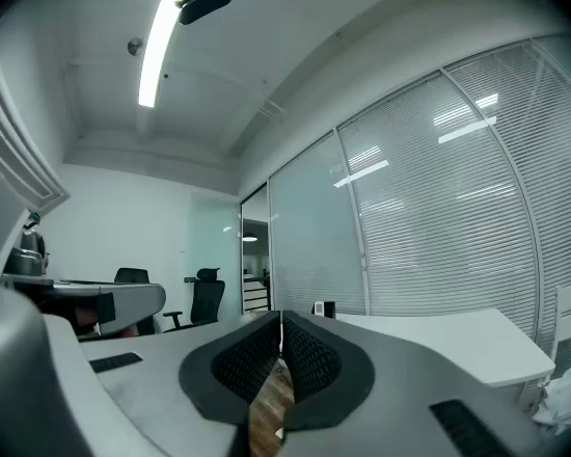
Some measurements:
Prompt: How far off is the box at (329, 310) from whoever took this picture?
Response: 0.86 metres

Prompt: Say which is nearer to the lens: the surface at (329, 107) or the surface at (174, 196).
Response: The surface at (329, 107)

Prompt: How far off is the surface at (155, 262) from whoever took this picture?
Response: 1.75 metres

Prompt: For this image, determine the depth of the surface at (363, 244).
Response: 1.02 metres

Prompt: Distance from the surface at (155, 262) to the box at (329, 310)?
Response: 2.25 metres

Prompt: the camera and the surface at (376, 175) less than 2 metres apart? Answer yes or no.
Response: Yes

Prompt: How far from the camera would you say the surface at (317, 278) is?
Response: 1.30 metres

